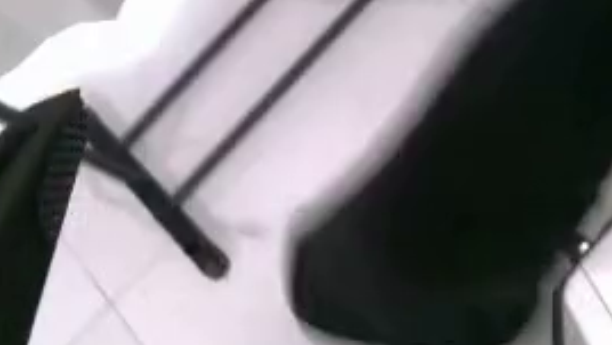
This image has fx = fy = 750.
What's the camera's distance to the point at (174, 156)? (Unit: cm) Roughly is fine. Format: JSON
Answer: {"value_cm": 117}
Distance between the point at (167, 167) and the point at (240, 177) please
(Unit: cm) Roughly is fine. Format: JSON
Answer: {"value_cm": 13}
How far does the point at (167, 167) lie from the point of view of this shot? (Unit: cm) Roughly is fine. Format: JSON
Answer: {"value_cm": 117}
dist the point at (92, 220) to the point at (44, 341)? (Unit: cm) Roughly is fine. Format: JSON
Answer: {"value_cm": 19}
